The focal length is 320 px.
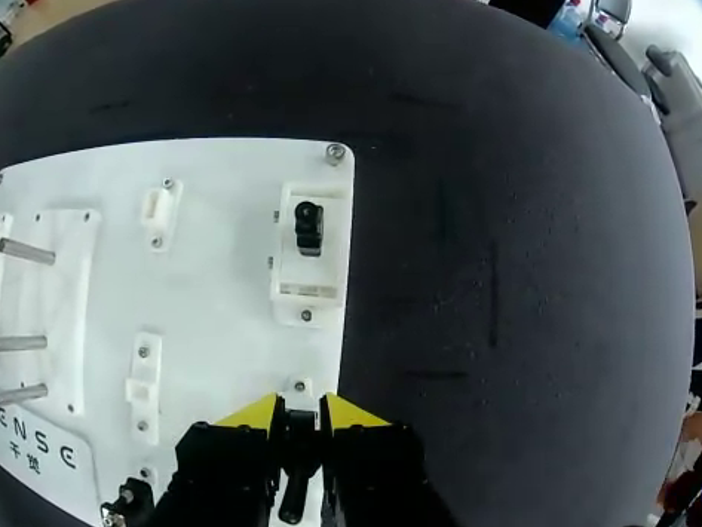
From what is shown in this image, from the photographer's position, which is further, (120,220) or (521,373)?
(521,373)

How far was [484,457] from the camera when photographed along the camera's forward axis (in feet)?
0.478

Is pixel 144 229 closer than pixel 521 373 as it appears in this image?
Yes

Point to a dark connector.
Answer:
(294, 469)

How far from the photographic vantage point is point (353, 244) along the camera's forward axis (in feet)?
0.515

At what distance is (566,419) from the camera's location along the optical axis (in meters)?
0.155

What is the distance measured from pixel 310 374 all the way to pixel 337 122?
5.35 inches

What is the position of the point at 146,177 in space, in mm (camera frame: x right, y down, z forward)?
(-109, -49, 141)

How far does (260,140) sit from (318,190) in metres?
0.053

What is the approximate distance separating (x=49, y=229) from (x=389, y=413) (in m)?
0.223

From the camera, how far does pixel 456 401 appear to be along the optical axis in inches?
5.89

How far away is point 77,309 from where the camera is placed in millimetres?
119

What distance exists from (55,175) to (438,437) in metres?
0.287

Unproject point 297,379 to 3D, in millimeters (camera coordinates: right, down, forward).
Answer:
(-23, 52, 132)

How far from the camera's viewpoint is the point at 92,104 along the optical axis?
15.3cm

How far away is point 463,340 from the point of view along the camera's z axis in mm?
156

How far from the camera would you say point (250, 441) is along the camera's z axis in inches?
2.67
